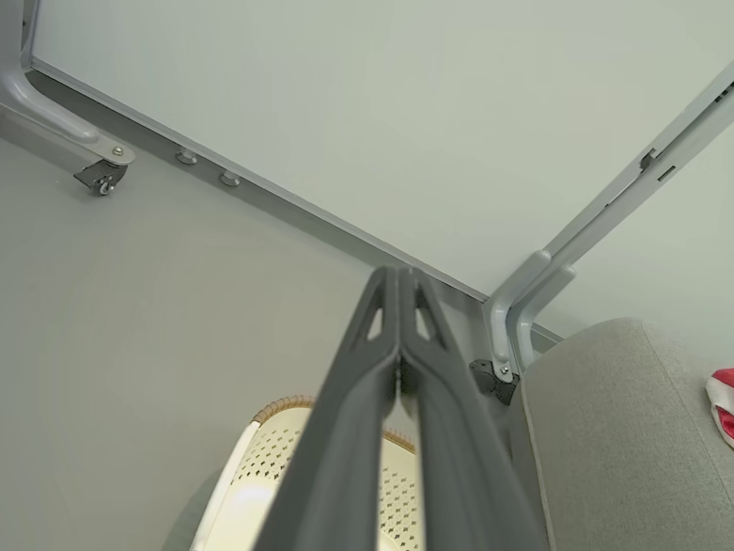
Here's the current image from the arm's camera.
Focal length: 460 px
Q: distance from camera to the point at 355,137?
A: The point at 355,137 is at a depth of 0.771 m.
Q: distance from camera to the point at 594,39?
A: The point at 594,39 is at a depth of 0.646 m.
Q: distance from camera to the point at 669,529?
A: The point at 669,529 is at a depth of 0.457 m.
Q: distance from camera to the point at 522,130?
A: The point at 522,130 is at a depth of 0.742 m.
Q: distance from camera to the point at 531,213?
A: The point at 531,213 is at a depth of 0.840 m.
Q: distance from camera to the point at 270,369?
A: The point at 270,369 is at a depth of 0.673 m.
